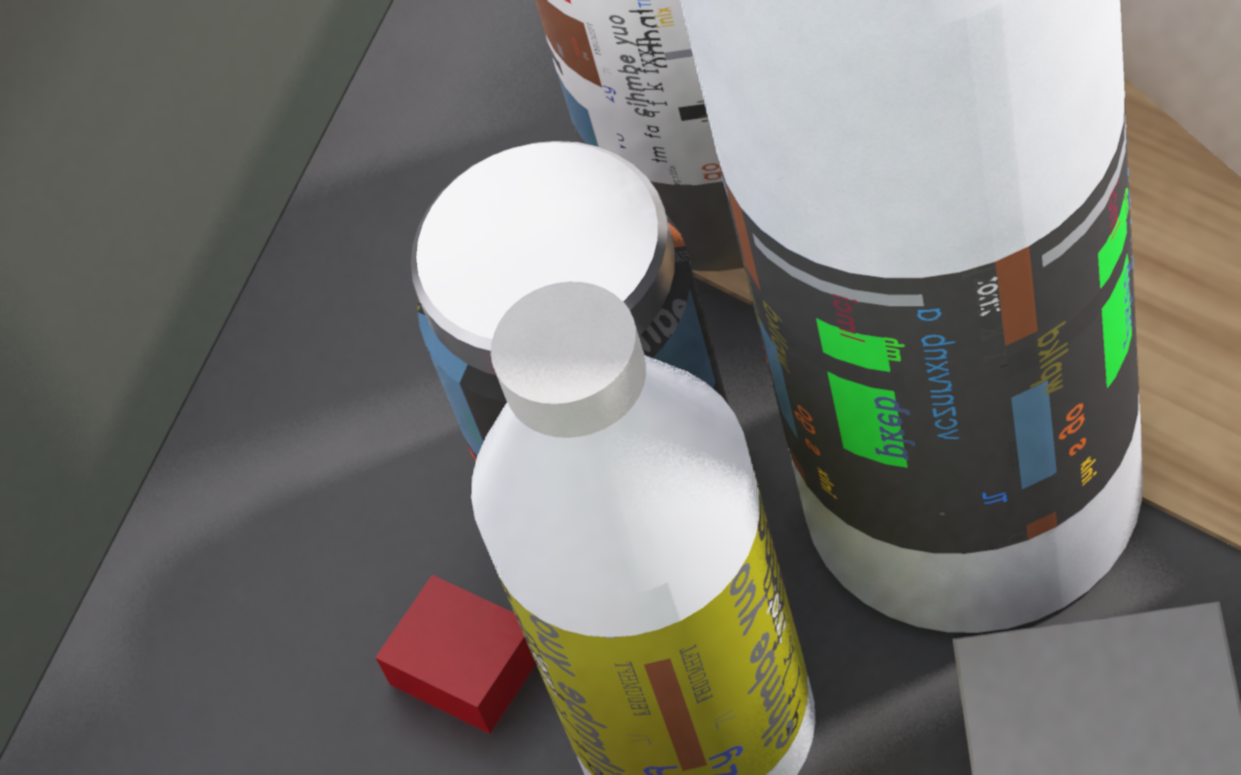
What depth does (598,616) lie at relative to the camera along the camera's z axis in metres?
0.611

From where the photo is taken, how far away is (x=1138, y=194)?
0.781 metres

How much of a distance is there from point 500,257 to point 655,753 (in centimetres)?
12.2

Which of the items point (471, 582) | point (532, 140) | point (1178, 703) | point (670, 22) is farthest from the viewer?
point (532, 140)

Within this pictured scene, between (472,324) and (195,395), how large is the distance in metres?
0.165

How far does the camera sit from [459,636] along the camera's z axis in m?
0.727

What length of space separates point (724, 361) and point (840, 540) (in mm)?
88

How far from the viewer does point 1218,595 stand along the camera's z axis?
71.3 cm

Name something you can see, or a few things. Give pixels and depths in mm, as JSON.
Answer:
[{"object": "bottle", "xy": [637, 549], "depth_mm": 599}]

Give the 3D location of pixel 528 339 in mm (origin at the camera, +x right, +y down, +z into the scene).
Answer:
(-19, -10, 580)

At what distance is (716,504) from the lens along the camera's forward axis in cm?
60.5

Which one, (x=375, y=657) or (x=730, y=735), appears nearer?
(x=730, y=735)

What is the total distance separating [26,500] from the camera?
88.7 centimetres

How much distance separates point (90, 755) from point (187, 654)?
3.7 cm

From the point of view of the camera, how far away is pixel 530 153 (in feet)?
2.258

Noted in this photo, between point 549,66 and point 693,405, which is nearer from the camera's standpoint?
point 693,405

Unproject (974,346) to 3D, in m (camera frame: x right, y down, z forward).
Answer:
(0.076, -0.009, 0.611)

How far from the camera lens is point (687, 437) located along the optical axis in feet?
1.968
